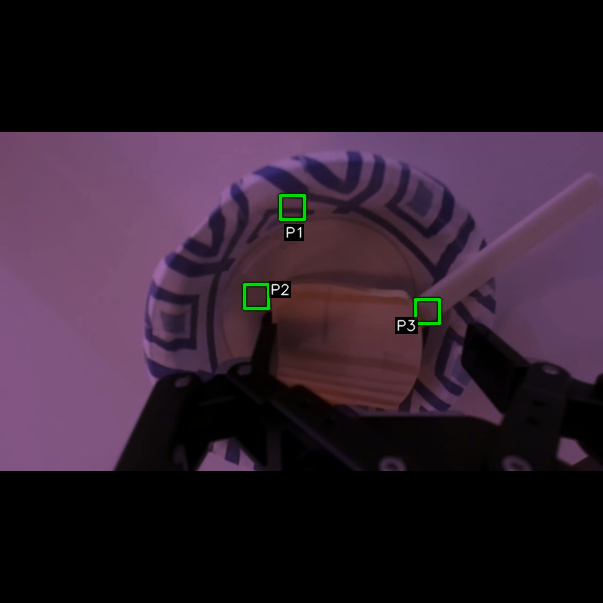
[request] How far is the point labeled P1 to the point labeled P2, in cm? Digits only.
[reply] 5.6
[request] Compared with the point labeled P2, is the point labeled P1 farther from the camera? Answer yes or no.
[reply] no
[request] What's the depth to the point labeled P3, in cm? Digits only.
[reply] 15.2
